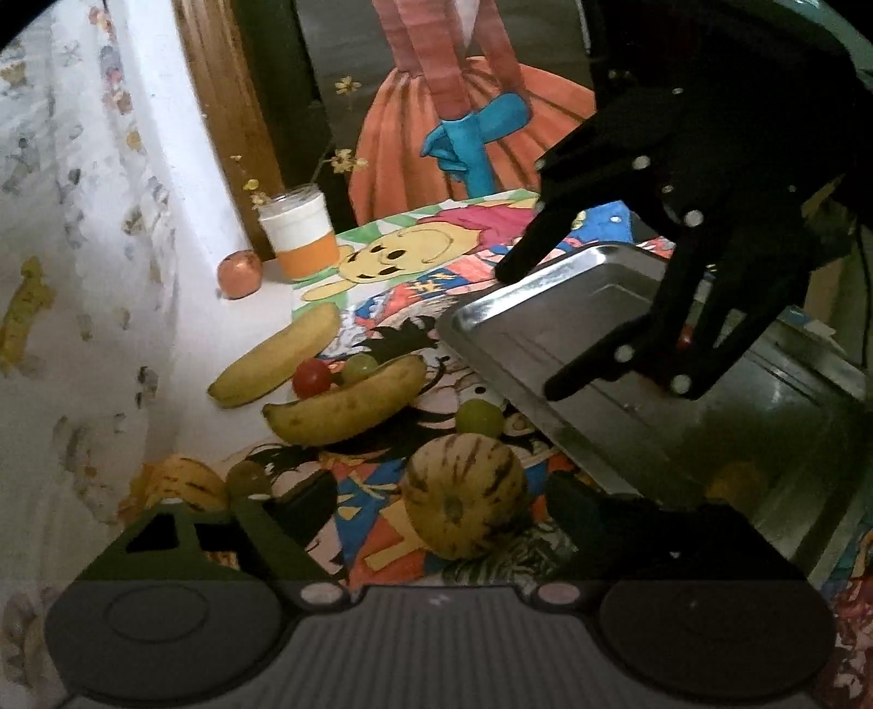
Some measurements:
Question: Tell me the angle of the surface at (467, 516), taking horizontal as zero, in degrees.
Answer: Approximately 48 degrees.

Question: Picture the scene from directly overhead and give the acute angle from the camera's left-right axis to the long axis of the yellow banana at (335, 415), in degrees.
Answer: Approximately 16 degrees.

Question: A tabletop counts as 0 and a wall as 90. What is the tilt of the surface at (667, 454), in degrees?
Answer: Approximately 1 degree.

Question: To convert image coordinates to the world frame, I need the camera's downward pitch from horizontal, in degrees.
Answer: Approximately 35 degrees.

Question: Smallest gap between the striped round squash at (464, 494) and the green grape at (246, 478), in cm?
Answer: Approximately 10 cm.

